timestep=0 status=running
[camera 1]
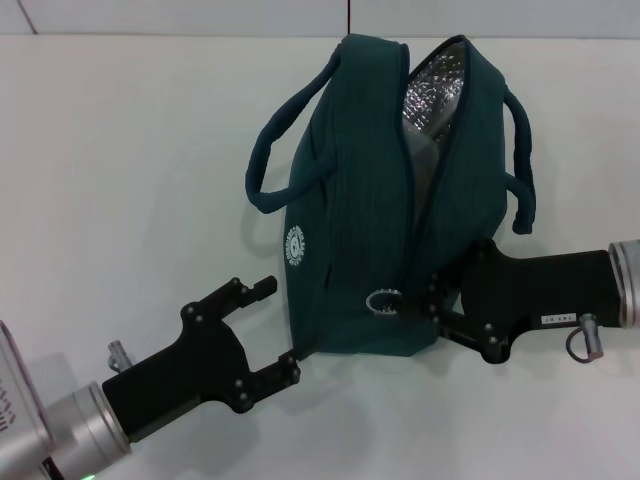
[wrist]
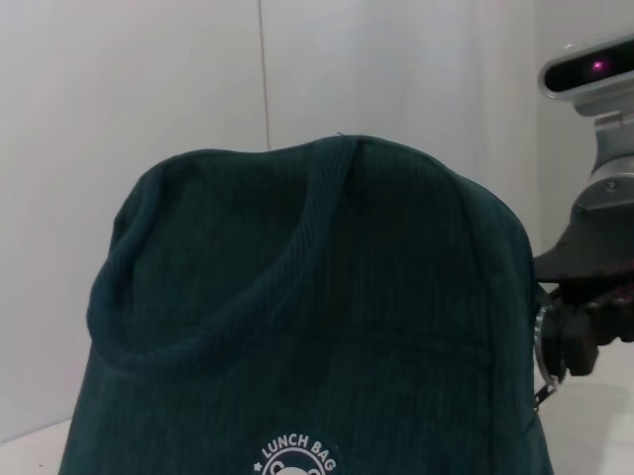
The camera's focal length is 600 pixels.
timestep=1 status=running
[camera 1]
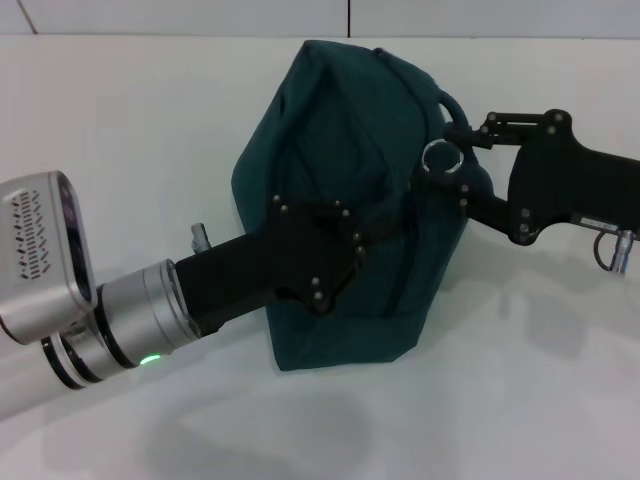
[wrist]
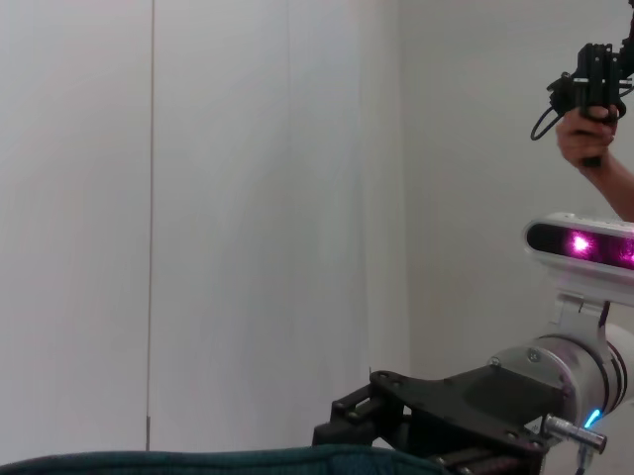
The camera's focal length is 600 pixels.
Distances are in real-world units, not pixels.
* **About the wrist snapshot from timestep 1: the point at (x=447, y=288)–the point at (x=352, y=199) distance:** 0.5 metres.
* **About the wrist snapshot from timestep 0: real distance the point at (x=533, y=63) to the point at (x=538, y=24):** 0.1 metres.
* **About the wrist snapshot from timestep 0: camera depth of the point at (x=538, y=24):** 1.6 metres.
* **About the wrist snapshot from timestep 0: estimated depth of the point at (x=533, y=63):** 1.6 metres.
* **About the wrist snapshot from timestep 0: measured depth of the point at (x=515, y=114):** 1.5 metres.
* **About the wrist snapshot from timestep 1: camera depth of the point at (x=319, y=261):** 1.1 metres.
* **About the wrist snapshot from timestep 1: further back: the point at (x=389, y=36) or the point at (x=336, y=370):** The point at (x=389, y=36).
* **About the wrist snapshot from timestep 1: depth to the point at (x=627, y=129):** 1.5 metres.
